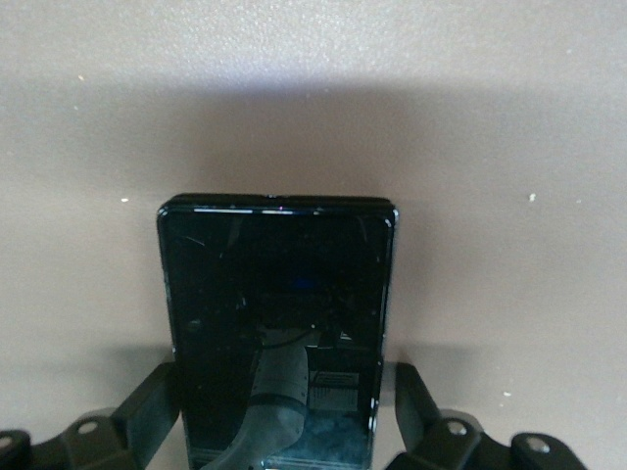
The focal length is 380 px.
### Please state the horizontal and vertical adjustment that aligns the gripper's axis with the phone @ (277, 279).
Left: 0.1 centimeters, up: 5.2 centimeters

